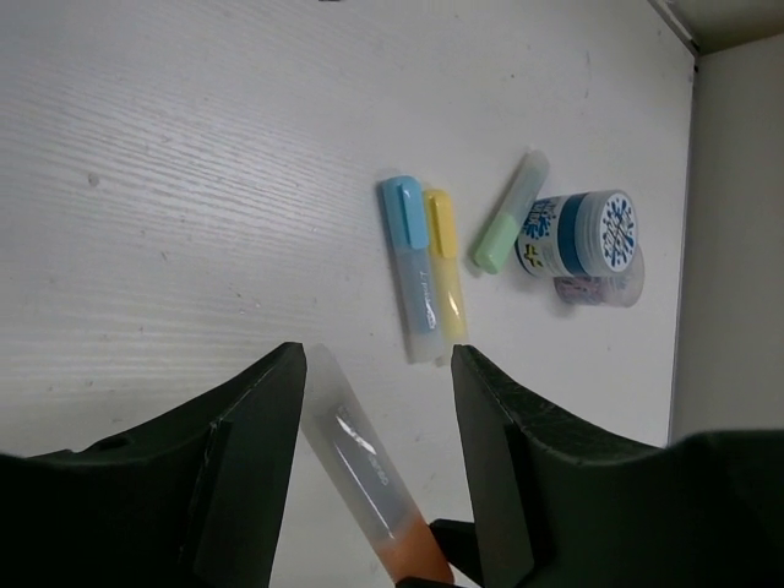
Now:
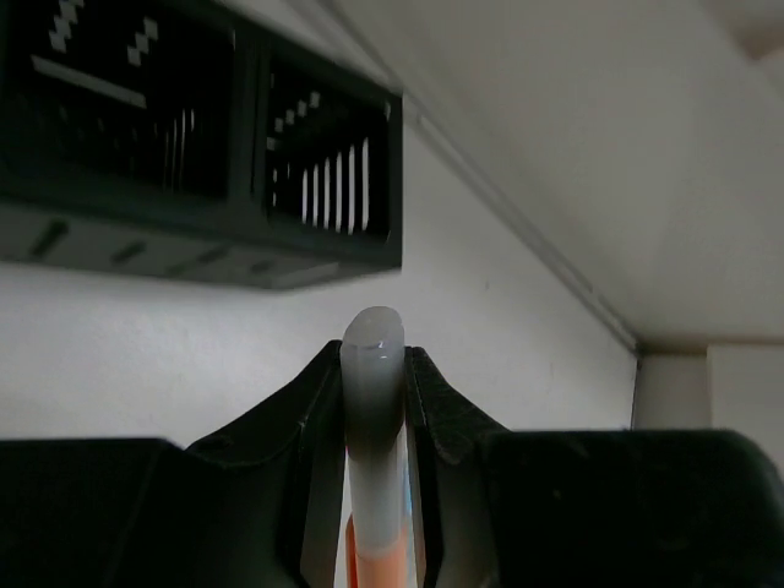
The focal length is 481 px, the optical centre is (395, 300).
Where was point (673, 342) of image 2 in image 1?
[745, 18]
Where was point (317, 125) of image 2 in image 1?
out of view
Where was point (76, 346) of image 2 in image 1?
out of view
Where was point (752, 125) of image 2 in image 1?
out of view
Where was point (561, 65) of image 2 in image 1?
out of view
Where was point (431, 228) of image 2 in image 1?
out of view
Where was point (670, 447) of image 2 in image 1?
on the gripper
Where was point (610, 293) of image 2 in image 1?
out of view
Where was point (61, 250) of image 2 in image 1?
out of view
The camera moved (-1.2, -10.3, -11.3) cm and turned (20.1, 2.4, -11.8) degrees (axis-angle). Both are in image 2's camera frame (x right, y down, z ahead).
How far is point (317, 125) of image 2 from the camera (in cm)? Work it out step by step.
Match in image 1: out of view, so can't triangulate
Depth ≈ 28.2 cm
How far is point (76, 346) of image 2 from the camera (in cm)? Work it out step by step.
Match in image 1: out of view, so can't triangulate
Depth ≈ 26.6 cm
